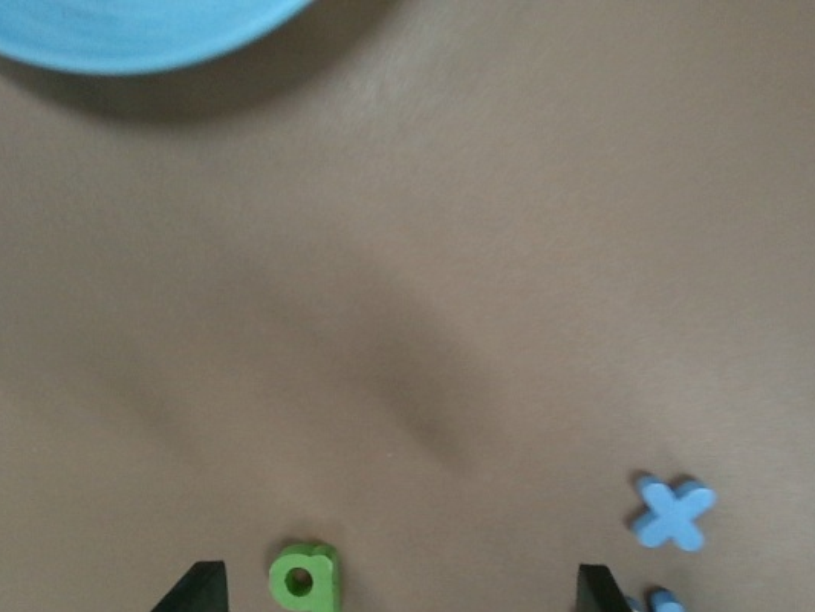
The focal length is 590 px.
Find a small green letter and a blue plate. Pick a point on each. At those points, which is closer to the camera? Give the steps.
Small green letter: pixel (303, 582), depth ≈ 22.4 cm
Blue plate: pixel (89, 37), depth ≈ 17.5 cm
Comparison: 17.5 < 22.4
Closer: blue plate
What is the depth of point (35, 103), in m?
0.194
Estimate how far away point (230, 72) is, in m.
0.190
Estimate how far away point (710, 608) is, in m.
0.220
